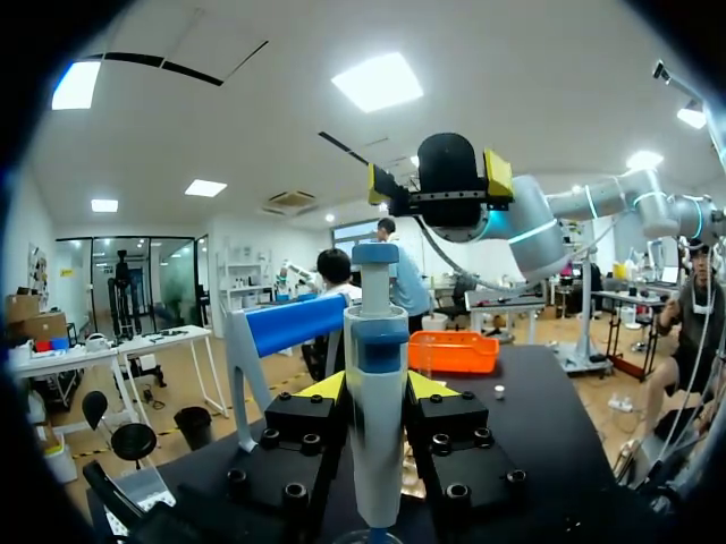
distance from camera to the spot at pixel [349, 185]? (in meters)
Approximately 3.911 meters
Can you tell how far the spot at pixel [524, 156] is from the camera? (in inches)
Approximately 106.0 inches
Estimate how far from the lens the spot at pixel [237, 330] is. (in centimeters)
Approximately 27.7 centimeters
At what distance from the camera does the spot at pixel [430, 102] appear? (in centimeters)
Approximately 176.7 centimeters
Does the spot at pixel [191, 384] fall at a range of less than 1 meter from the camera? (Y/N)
N
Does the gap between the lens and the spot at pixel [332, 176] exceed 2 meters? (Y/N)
Y
